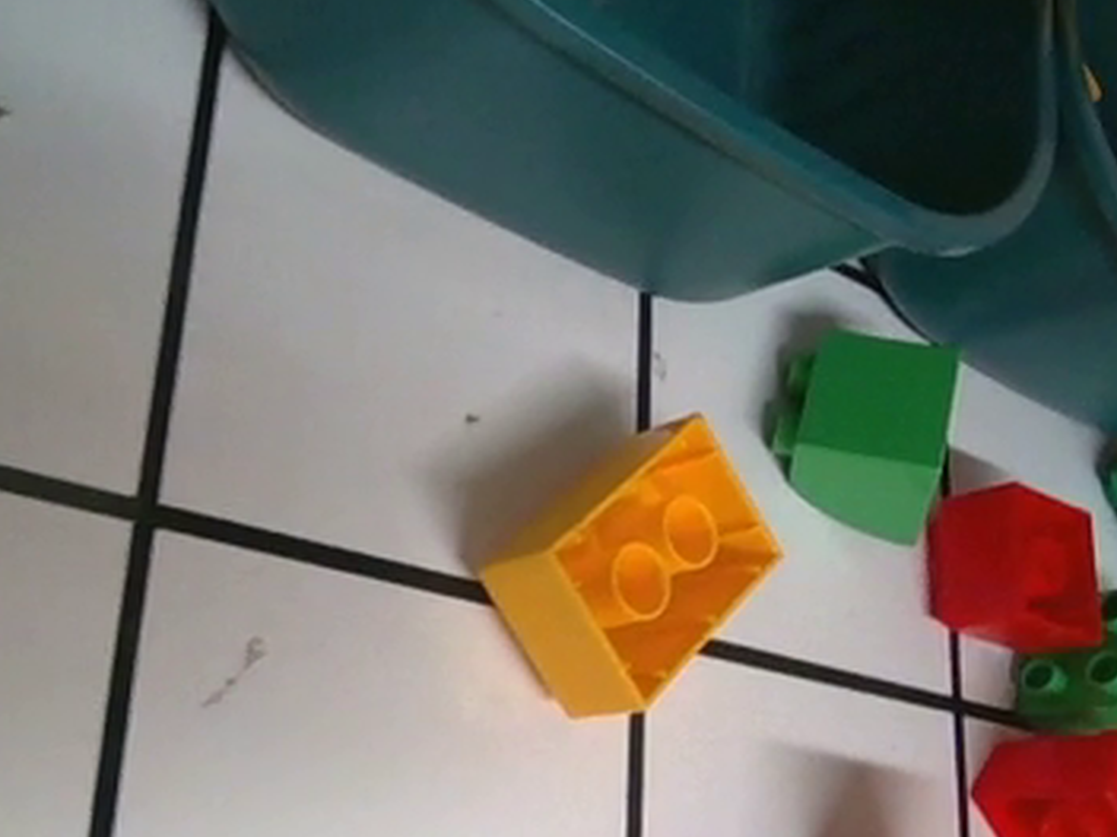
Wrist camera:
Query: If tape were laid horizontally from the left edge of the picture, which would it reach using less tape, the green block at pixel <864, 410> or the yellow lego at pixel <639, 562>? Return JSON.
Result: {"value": "the yellow lego"}
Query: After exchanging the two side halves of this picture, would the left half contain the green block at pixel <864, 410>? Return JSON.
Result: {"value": "yes"}
